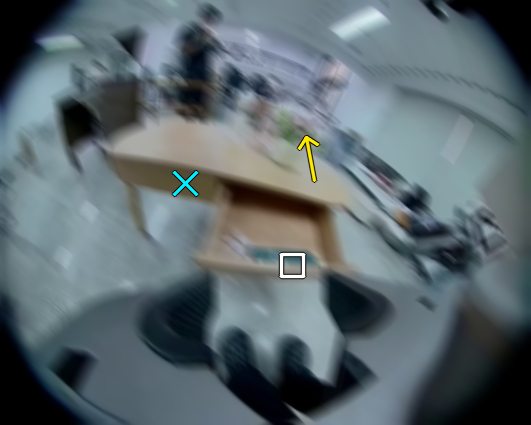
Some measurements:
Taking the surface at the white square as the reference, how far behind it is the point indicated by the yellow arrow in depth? Close to 3.2 inches.
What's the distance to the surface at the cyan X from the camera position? Close to 11.9 inches.
